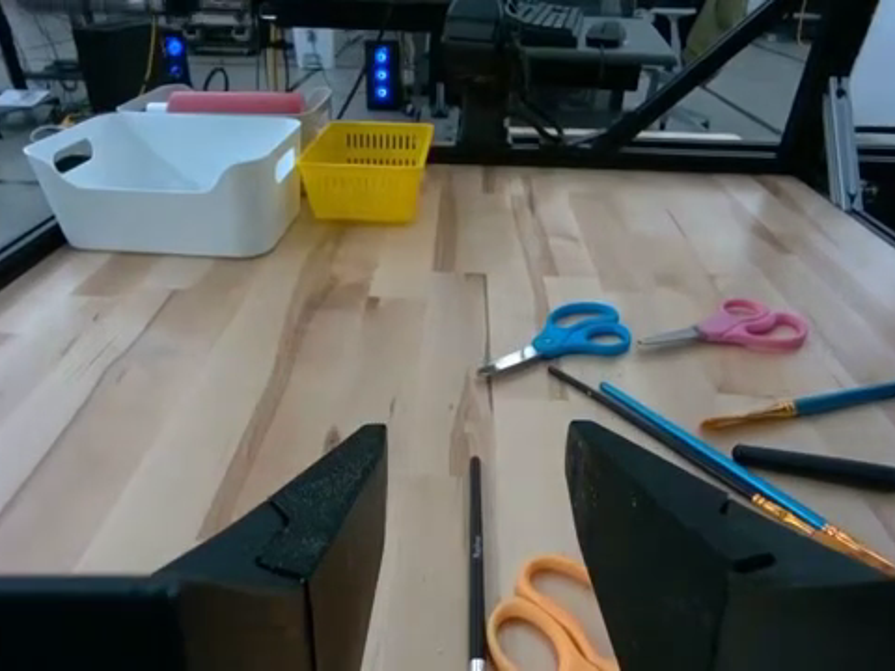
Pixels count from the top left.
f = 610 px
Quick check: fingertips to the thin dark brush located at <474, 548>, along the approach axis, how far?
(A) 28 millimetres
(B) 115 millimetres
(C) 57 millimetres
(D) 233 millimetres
(B)
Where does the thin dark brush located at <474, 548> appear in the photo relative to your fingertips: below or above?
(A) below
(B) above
(A)
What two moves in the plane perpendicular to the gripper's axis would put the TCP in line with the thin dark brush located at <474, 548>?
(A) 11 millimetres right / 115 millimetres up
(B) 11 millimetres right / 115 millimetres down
(B)
